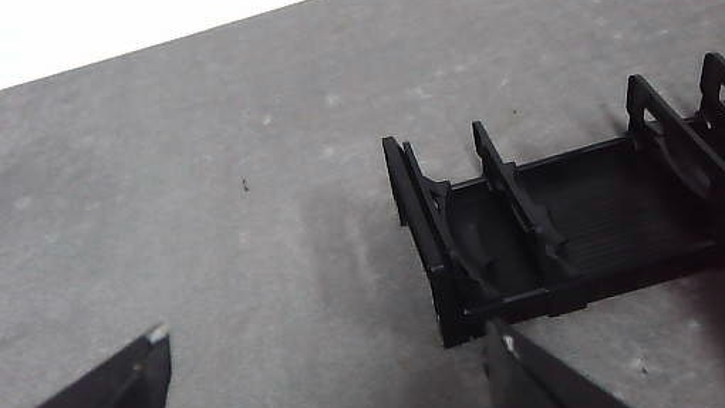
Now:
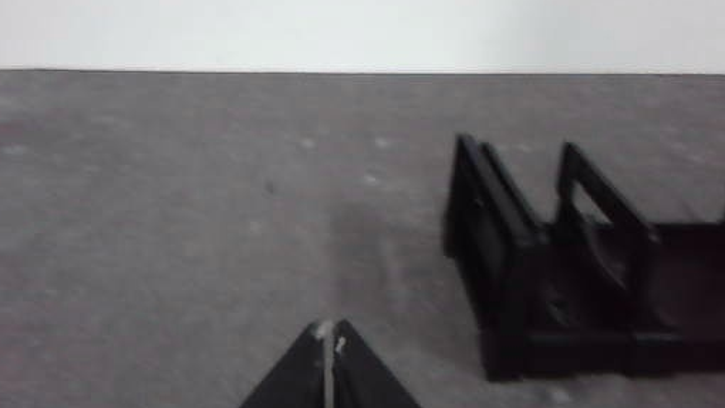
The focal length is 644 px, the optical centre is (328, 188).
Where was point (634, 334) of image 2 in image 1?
[548, 288]
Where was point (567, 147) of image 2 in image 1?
[474, 124]
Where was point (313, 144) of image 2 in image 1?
[272, 119]
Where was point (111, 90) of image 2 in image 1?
[79, 99]
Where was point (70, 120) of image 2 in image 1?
[56, 150]
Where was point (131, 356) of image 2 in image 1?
[180, 395]
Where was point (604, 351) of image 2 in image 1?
[527, 305]
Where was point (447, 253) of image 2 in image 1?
[401, 222]
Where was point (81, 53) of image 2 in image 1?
[37, 62]
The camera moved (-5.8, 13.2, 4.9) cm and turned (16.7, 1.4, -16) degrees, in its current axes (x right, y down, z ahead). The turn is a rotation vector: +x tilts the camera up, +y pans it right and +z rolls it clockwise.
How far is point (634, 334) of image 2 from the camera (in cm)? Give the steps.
Match in image 1: (548, 288)
Lens distortion: small
With the camera's turn undone = (548, 288) rotated by (-16.7, -1.4, 16) degrees = (486, 555)
Shift in y = 555 - 334 = 221 px
Pixels from centre = 555 - 188 = 367 px
Depth = (focal length * move down - pixels from centre * move ahead) / shift = (644 * 13.2 - 367 * 4.9) / 221 = (8500.8 - 1798.3) / 221 = 6702.5 / 221 = 30.3 cm
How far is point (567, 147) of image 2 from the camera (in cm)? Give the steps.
Match in image 1: (474, 124)
Lens distortion: small
With the camera's turn undone = (474, 124) rotated by (-16.7, -1.4, 16) degrees = (446, 353)
Shift in y = 353 - 147 = 206 px
Pixels from centre = 353 - 188 = 165 px
Depth = (focal length * move down - pixels from centre * move ahead) / shift = (644 * 13.2 - 165 * 4.9) / 206 = (8500.8 - 808.5) / 206 = 7692.3 / 206 = 37.3 cm
